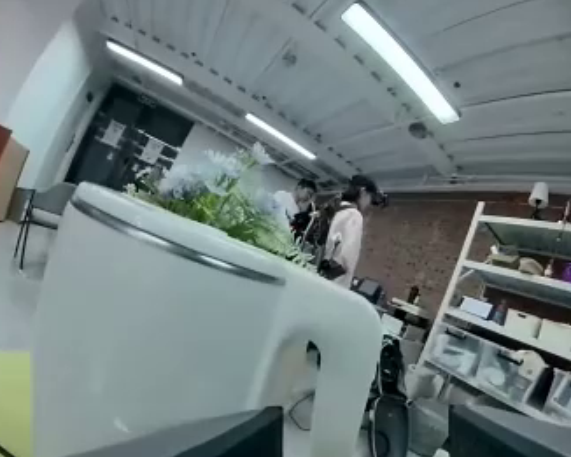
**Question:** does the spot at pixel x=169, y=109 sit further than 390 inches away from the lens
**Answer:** No

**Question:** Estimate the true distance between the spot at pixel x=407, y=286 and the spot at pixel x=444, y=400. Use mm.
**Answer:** About 1426 millimeters

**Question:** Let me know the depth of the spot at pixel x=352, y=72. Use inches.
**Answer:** About 96.7 inches

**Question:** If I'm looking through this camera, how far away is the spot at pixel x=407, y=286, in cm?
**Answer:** About 289.3 centimeters

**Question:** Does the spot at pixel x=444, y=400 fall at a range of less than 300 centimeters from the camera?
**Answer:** Yes

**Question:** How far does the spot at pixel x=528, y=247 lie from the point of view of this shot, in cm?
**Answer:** About 170.5 centimeters

